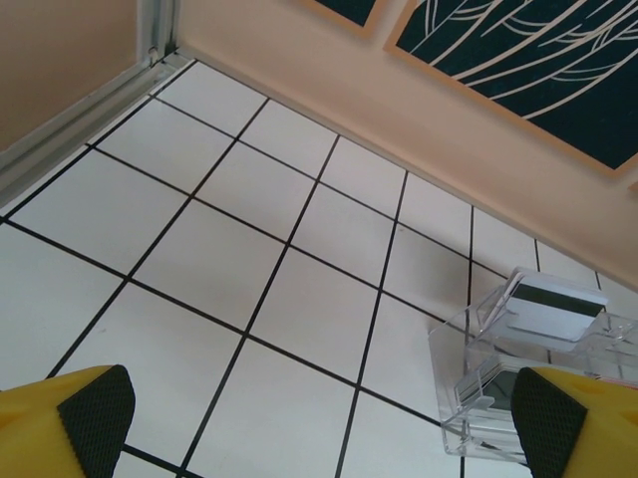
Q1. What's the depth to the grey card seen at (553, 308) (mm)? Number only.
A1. 303

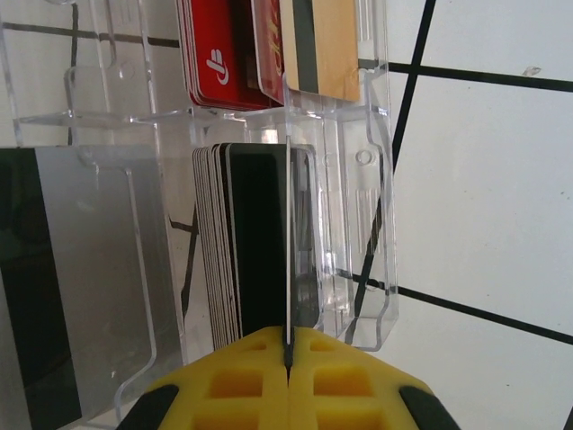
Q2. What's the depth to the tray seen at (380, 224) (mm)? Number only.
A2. 169

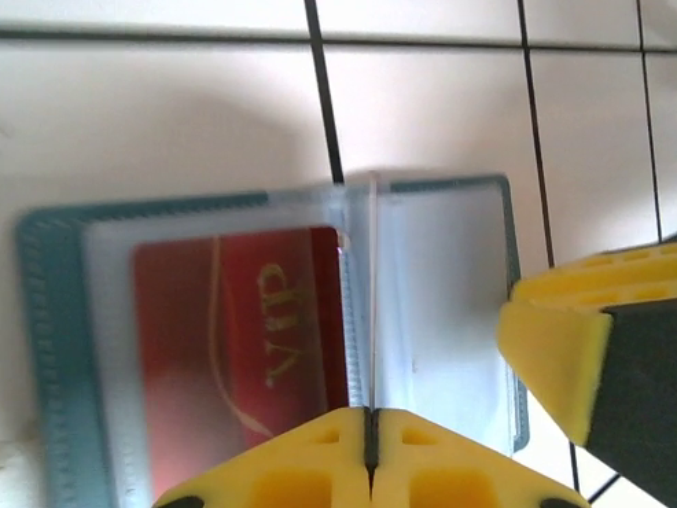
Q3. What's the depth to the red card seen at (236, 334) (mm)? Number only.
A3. 127

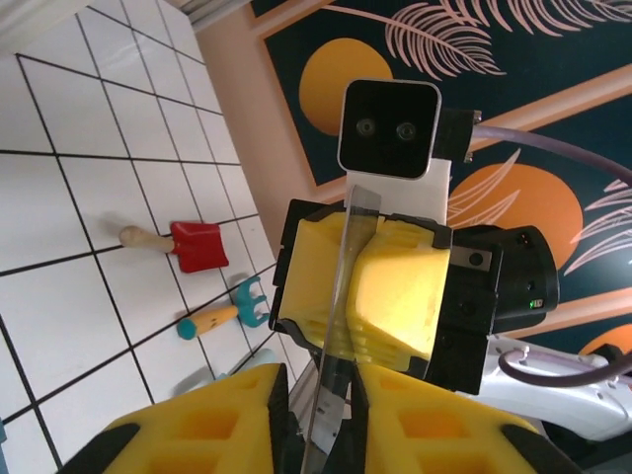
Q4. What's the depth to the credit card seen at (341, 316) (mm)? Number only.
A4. 107

